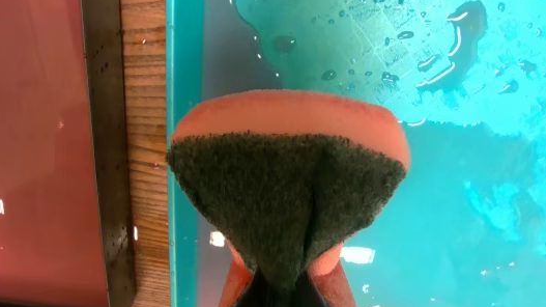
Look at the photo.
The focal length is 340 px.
Checking: how far is the sponge near <290, 187> from my camera right now?
A. 2.8 inches B. 2.0 inches

A

What distance is the spot at pixel <70, 255> from the camera at?
A. 4.6 inches B. 17.1 inches C. 8.9 inches D. 2.4 inches

C

When you look at this picture and think about how far things are from the camera, which would you say is nearer, the spot at pixel <155, 27> or the spot at pixel <211, 230>?
A. the spot at pixel <155, 27> B. the spot at pixel <211, 230>

A

More than 5 inches between the camera and the spot at pixel <409, 217>?
A. Yes B. No

A

Along the viewing direction, how far away is the spot at pixel <19, 31>?
A. 14.1 inches B. 7.1 inches

B

Depth reading at the spot at pixel <111, 5>?
A. 3.6 inches B. 6.4 inches C. 2.1 inches D. 11.2 inches

B

Distance of the spot at pixel <451, 211> from the lens?
A. 15.3 inches B. 1.8 inches C. 7.4 inches D. 3.6 inches

C

Estimate the true distance between the spot at pixel <155, 27> and the spot at pixel <409, 217>.
A. 11.6 inches B. 4.0 inches C. 19.6 inches D. 6.8 inches

D

